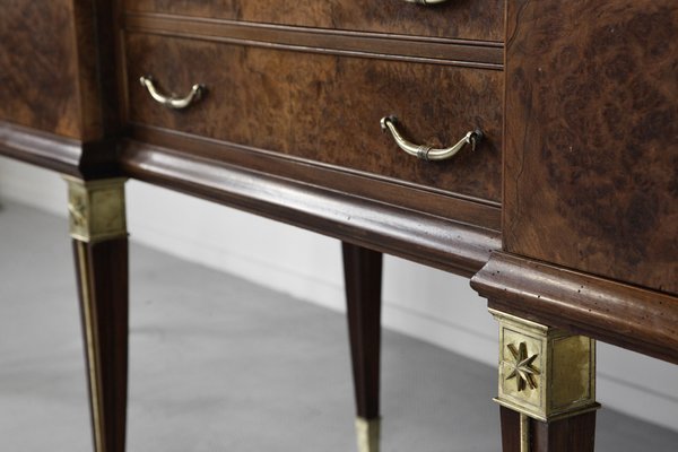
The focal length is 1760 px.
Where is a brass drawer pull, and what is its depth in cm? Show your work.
Position in the image: (427, 149)
Opposite edges: (382, 129), (475, 149)
Apparent size = sqrt((475 - 382)^2 + (149 - 129)^2) = 95 px
Real size ≈ 8.7 cm
Distance from the camera = focal length * real size / apparent size = 1760 * 8.7 / 95 = 161.2 cm
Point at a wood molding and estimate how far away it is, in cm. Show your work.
Position in the image: (318, 209)
Opposite edges: (121, 155), (494, 250)
Apparent size = sqrt((494 - 121)^2 + (250 - 155)^2) = 385 px
Real size ≈ 38.6 cm
Distance from the camera = focal length * real size / apparent size = 1760 * 38.6 / 385 = 176.5 cm
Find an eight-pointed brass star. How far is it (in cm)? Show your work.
Position in the image: (522, 366)
Opposite edges: (520, 342), (530, 388)
Apparent size = sqrt((530 - 520)^2 + (388 - 342)^2) = 47 px
Real size ≈ 4.1 cm
Distance from the camera = focal length * real size / apparent size = 1760 * 4.1 / 47 = 153.5 cm
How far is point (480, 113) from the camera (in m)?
1.586
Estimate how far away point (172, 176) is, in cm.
196.3
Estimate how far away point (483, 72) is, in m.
1.573
